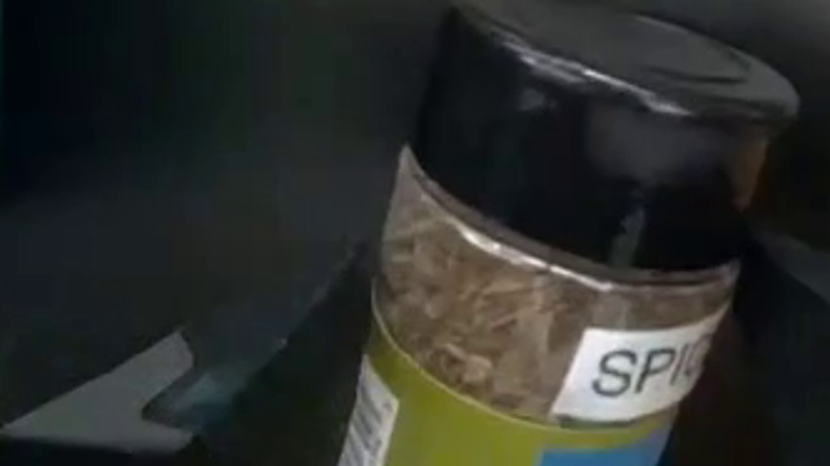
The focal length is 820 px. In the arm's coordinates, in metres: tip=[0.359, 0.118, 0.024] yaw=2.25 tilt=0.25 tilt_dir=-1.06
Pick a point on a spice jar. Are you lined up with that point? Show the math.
Spice jar: at (554, 297)
Where the gripper would land: (567, 263)
Error right in the picture ≈ 0.003 m
Error up in the picture ≈ 0.008 m (measured in the arm's xy plane; from this camera angle, the point appears below the landing spot)
Picture right, in the arm's axes = (cos(yaw), sin(yaw)) = (cos(2.25), sin(2.25)) = (-0.628, 0.778)
Picture up, in the arm's axes = (-sin(yaw), cos(yaw)) = (-0.778, -0.628)
Move = error right · picture right + error up · picture up = 0.003 · (-0.628, 0.778) + 0.008 · (-0.778, -0.628) = (-0.008, -0.003) m
New position = tip + move = (0.359, 0.118) + (-0.008, -0.003) = (0.351, 0.115) m
Distance to move = √((-0.008)² + (-0.003)²) = 0.009 m
Lined up (within 0.02 m)? 0.009 < 0.02, so yes
